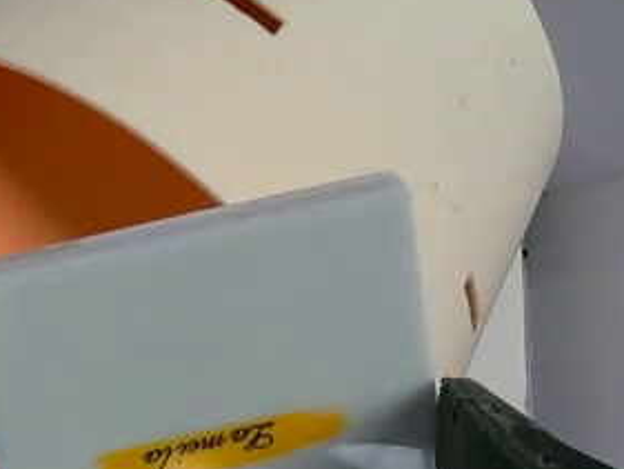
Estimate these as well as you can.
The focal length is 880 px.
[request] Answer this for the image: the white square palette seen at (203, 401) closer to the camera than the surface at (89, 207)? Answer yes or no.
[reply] Yes
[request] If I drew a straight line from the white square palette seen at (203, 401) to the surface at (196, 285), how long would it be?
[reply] ~20mm
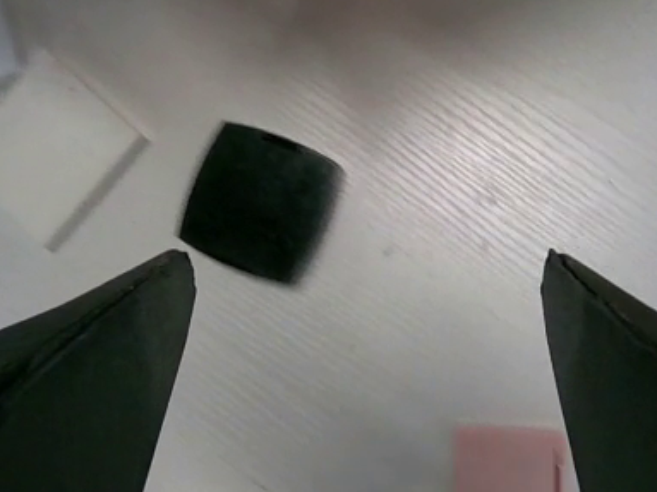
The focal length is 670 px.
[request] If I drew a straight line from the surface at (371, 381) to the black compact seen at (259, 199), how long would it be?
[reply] ~103mm
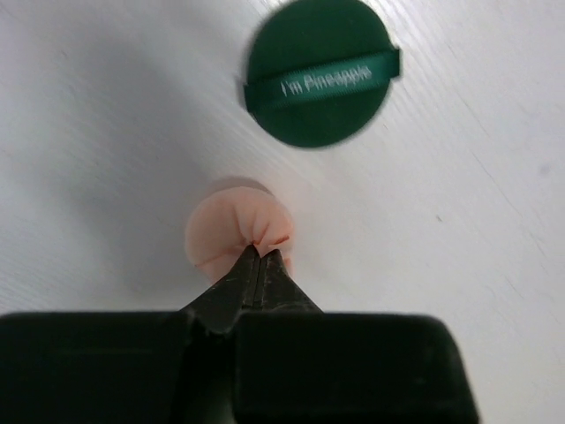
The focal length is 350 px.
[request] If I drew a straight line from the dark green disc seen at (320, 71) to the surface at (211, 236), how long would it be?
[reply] ~79mm
